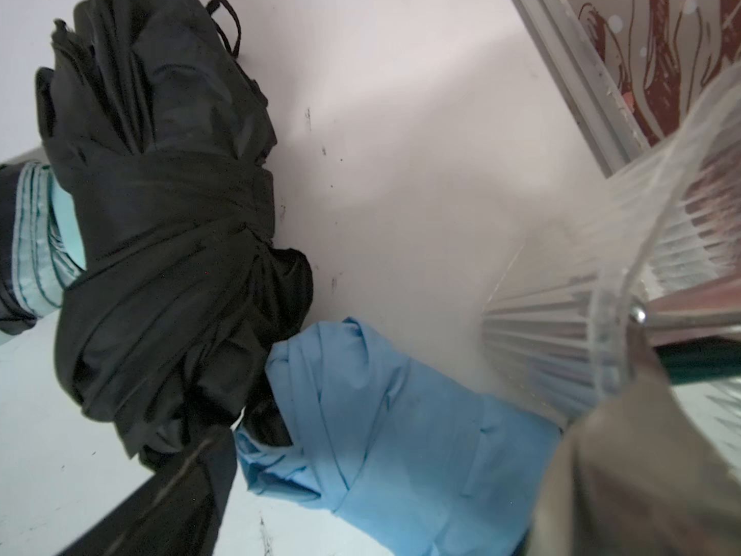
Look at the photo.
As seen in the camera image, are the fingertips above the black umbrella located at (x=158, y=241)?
no
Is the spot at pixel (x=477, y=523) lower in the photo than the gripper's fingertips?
yes
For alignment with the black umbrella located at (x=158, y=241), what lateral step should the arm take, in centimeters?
7.9 centimetres to the left
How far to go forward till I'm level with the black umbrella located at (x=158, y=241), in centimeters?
3.9 centimetres
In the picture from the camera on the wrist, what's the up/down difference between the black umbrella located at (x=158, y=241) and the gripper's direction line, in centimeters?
3.9 centimetres up
